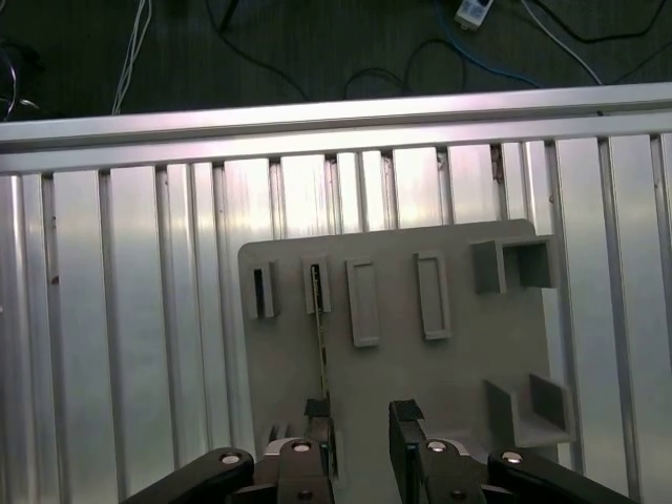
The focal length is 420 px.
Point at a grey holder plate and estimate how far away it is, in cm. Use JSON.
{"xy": [414, 333], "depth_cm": 28.3}
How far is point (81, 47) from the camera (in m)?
1.14
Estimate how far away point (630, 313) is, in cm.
29.6
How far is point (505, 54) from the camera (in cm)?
115.4
